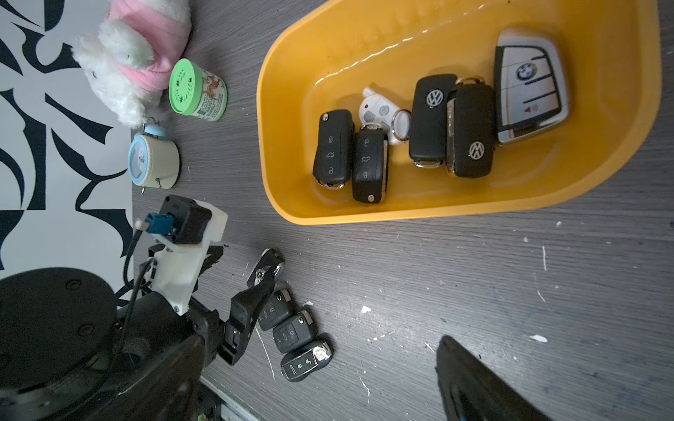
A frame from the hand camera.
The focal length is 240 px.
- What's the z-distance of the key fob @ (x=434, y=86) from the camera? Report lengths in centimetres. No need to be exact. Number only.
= 19
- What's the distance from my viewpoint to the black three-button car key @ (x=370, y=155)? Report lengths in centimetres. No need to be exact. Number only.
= 22
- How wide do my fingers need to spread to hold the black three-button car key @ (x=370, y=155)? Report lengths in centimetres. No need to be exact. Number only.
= 3
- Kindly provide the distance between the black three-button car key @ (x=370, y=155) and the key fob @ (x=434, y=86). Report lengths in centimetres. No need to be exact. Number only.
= 7
